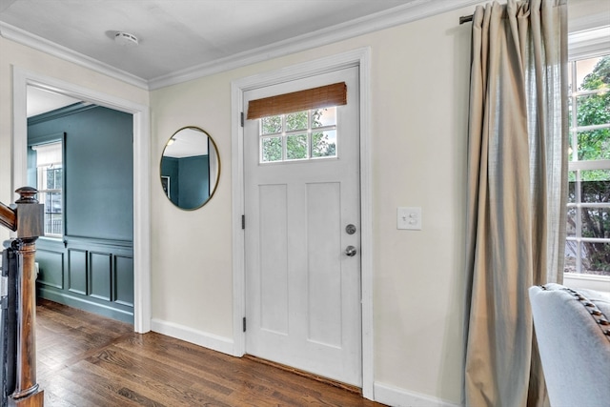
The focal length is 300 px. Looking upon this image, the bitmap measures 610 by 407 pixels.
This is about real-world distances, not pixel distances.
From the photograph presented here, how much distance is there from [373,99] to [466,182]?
2.46 ft

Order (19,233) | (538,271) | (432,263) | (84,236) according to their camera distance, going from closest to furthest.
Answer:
1. (19,233)
2. (538,271)
3. (432,263)
4. (84,236)

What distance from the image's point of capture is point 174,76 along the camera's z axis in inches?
106

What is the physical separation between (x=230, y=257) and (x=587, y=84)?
250 centimetres

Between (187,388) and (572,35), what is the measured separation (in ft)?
9.84

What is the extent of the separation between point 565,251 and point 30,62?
352 centimetres

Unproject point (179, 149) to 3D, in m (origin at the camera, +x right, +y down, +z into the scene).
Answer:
(-1.13, -0.49, 2.71)

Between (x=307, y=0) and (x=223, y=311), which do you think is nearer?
(x=307, y=0)

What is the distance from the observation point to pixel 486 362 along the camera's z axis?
1546mm

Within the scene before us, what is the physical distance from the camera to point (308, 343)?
7.11 ft

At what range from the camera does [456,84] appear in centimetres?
169

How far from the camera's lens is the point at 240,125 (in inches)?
94.4

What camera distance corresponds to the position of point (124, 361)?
2334mm

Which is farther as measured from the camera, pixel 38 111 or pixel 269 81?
pixel 38 111

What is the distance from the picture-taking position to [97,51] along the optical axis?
2.29 meters

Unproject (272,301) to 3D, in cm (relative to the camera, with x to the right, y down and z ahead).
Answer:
(-25, 75, 230)

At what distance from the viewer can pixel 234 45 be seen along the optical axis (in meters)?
2.21

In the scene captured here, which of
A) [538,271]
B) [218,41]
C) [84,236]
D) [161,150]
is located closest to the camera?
[538,271]

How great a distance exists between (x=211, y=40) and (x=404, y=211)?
1774 mm

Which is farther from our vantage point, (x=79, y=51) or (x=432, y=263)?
(x=79, y=51)

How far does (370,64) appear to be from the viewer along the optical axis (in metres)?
1.90

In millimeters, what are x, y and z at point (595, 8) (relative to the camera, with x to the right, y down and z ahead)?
(1394, -938, 1443)

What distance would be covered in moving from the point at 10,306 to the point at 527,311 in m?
2.26
